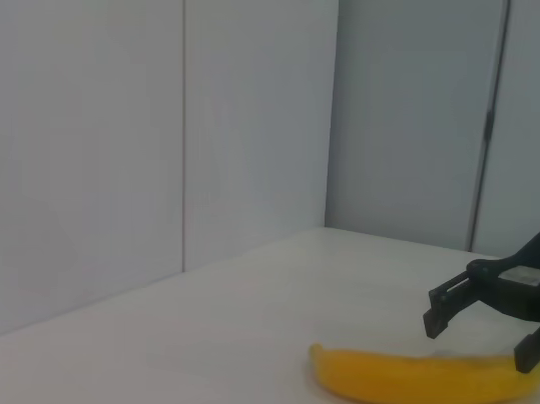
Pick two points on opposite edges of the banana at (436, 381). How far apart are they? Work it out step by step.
True span ≈ 17.5 cm
Edges: (313, 374), (539, 387)
Apparent span = √((539 - 313)² + (387 - 374)²) = 226 px
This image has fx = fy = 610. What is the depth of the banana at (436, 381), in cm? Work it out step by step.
Depth = focal length × true span / apparent span = 610 × 17.5 / 226 = 47.2 cm
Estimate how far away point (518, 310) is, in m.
0.457
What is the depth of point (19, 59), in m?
0.497
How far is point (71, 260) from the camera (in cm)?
58.4
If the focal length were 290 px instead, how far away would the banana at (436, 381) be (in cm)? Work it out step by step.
Depth = focal length × true span / apparent span = 290 × 17.5 / 226 = 22.5 cm
